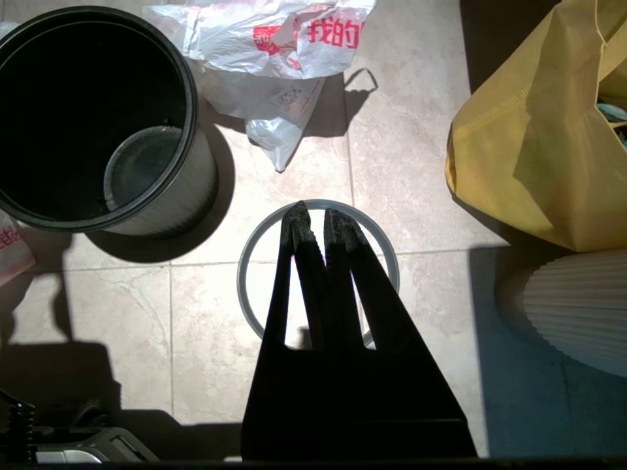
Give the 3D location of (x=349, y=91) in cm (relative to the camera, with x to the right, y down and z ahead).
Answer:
(5.7, -23.7, 69.5)

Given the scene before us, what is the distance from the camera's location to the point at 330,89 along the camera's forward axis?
69.6 centimetres

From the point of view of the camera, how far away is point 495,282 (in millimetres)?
669

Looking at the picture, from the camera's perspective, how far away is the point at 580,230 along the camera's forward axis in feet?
1.717

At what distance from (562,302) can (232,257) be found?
462 mm

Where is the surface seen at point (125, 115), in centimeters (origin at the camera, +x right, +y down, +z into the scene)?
(-28.1, -17.8, 60.9)

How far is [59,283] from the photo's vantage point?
0.681 m

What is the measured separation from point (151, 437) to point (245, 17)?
0.629 metres

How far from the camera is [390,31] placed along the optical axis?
708 millimetres

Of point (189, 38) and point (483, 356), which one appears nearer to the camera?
point (189, 38)

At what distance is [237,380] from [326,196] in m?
0.327

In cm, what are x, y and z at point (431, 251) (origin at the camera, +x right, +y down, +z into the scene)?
(18.5, 2.6, 67.4)

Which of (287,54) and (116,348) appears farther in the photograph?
(116,348)

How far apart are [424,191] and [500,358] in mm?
277

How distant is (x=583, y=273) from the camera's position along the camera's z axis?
1.605 ft

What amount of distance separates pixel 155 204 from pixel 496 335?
0.531m

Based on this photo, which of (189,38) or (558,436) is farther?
(558,436)

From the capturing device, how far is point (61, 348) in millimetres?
674

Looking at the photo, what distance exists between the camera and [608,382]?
63.3 cm

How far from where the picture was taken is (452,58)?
2.305ft

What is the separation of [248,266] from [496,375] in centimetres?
40.9
